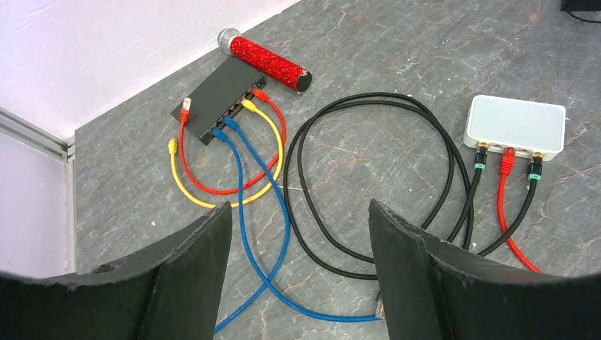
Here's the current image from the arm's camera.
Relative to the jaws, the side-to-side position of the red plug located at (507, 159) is 247 mm right.
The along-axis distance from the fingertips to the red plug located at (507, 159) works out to 163 mm.
